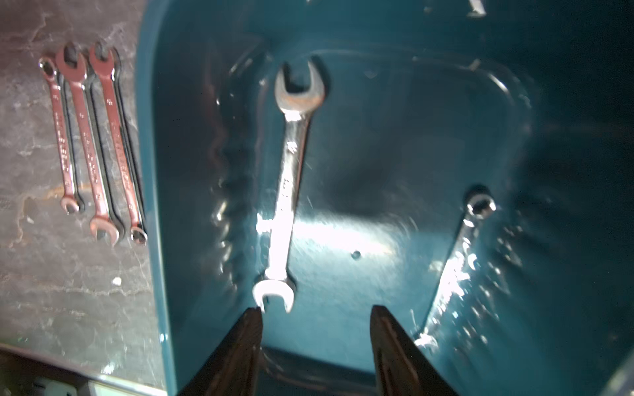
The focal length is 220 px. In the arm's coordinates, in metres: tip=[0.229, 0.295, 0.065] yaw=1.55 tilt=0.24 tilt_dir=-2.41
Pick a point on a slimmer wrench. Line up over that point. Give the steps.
Slimmer wrench: at (459, 260)
Where the gripper would land: (328, 253)
Gap right in the image ≈ 0.079 m
Gap up in the image ≈ 0.004 m
Image right, in the arm's axes = (cos(yaw), sin(yaw)) = (cos(1.55), sin(1.55)) = (0.021, 1.000)
Image up, in the arm's axes = (-sin(yaw), cos(yaw)) = (-1.000, 0.021)
Move = gap right × image right + gap up × image up = 0.079 × (0.021, 1.000) + 0.004 × (-1.000, 0.021) = (-0.002, 0.079) m
Target = tip + move = (0.229, 0.295) + (-0.002, 0.079) = (0.227, 0.374) m
Length of the move = √((-0.002)² + 0.079²) = 0.079 m
Lined up already (within 0.02 m)? 0.079 ≥ 0.02, so no
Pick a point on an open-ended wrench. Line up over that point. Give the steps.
Open-ended wrench: at (289, 178)
Where the gripper would land: (328, 253)
Gap right in the image ≈ -0.025 m
Gap up in the image ≈ 0.046 m
Image right, in the arm's axes = (cos(yaw), sin(yaw)) = (cos(1.55), sin(1.55)) = (0.021, 1.000)
Image up, in the arm's axes = (-sin(yaw), cos(yaw)) = (-1.000, 0.021)
Move = gap right × image right + gap up × image up = -0.025 × (0.021, 1.000) + 0.046 × (-1.000, 0.021) = (-0.047, -0.024) m
Target = tip + move = (0.229, 0.295) + (-0.047, -0.024) = (0.182, 0.271) m
Length of the move = √((-0.047)² + (-0.024)²) = 0.053 m
Lined up already (within 0.02 m)? 0.053 ≥ 0.02, so no
